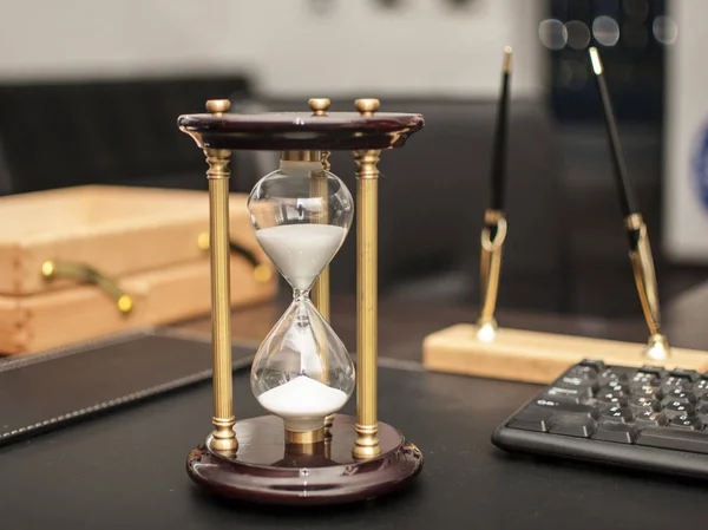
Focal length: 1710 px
the dark wood top plate further than 0.4 metres from cam
Reply YES or NO.
=> YES.
Q: distance between the black pen seen at (631, 222) and the hourglass seen at (302, 333)? Reply in plain English.
=> About 0.346 metres.
Calculate the distance from the surface at (117, 312) to the dark wood top plate seen at (300, 131). Reply in plain English.
=> Looks like 0.496 metres.
Give me the range from the camera to the black pen seen at (631, 222). Reply in plain English.
=> 1.186 metres from the camera.
So how far away from us is the hourglass seen at (302, 333) in this picture? Reply in plain English.
=> I'd estimate 0.928 metres.
The surface at (102, 383) or the surface at (260, 294): which one is farther away from the camera? Reply in plain English.
=> Farther: the surface at (260, 294)
